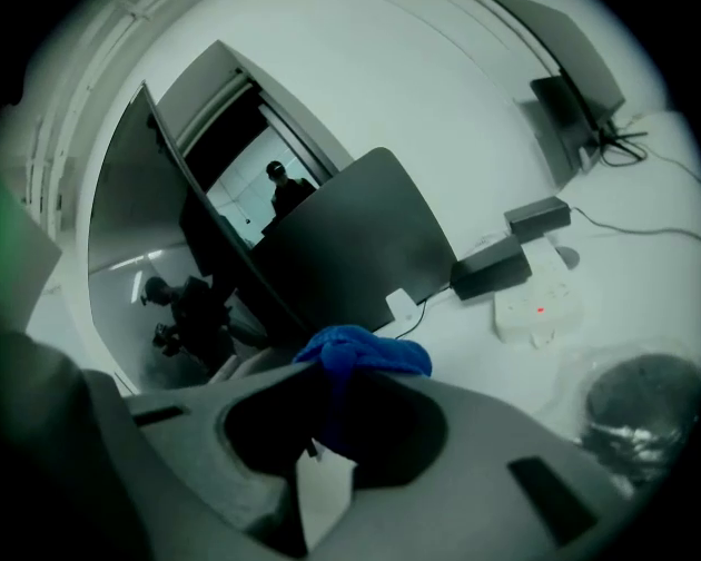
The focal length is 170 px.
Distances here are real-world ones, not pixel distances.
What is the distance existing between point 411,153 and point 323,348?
0.357 metres

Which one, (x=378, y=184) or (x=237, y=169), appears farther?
(x=237, y=169)

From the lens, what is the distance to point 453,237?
0.989 feet

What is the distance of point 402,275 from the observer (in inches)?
10.48

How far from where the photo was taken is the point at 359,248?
0.256m

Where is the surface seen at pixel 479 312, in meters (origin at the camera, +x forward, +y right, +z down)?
(0.187, 0.166, 0.041)

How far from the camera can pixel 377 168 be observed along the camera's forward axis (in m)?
0.217

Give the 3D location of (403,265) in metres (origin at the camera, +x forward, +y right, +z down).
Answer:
(0.261, 0.084, -0.024)

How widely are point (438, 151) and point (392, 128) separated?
4.01 inches

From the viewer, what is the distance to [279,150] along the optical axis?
57.3 cm

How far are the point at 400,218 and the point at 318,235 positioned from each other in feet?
0.414

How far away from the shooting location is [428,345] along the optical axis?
205mm

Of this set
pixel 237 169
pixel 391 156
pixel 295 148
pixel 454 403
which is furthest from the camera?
pixel 237 169

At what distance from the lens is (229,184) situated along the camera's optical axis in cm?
62.5

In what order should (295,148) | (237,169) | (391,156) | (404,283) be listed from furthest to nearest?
(237,169)
(295,148)
(404,283)
(391,156)

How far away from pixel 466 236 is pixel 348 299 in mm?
268

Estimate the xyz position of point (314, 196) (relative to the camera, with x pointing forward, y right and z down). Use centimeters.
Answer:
(23.4, -5.4, -12.7)

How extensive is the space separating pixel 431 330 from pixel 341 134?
377 millimetres

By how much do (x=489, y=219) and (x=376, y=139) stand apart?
276 millimetres

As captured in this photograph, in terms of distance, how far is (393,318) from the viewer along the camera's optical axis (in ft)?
0.962

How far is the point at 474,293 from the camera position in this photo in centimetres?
17.9

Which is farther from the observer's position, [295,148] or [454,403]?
[295,148]

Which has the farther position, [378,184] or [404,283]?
[404,283]
